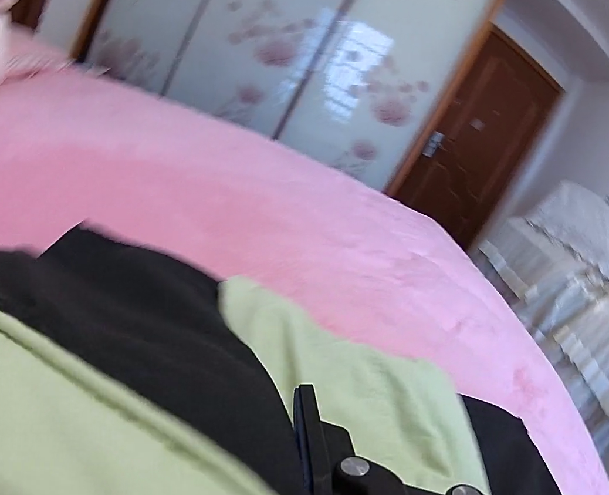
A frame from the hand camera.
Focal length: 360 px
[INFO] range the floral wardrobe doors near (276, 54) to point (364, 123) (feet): 2
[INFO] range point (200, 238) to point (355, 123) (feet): 5
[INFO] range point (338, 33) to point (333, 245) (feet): 5
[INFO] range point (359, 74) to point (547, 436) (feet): 6
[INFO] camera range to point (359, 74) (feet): 6
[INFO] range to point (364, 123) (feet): 6
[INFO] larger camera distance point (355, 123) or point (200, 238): point (355, 123)
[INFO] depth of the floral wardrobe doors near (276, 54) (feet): 6
